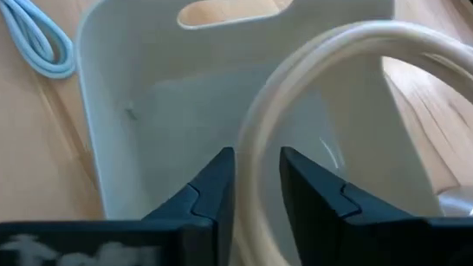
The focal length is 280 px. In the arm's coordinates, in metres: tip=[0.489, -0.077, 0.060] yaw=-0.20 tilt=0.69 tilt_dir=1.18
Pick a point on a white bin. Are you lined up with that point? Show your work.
White bin: at (160, 73)
Spot straight below the gripper: (263, 164)
Offset right in the image ≈ -0.046 m
Offset up in the image ≈ 0.052 m
Image right, in the arm's axes = (cos(yaw), sin(yaw)) = (cos(-0.20), sin(-0.20)) = (0.980, -0.199)
Image up, in the arm's axes = (-sin(yaw), cos(yaw)) = (0.199, 0.980)
Move = offset right · image right + offset up · image up = -0.046 · (0.980, -0.199) + 0.052 · (0.199, 0.980) = (-0.035, 0.060) m
Target = tip + move = (0.489, -0.077) + (-0.035, 0.060) = (0.454, -0.017) m
Length of the move = √((-0.035)² + 0.060²) = 0.069 m
Lined up (within 0.02 m)? 0.069 ≥ 0.02, so no
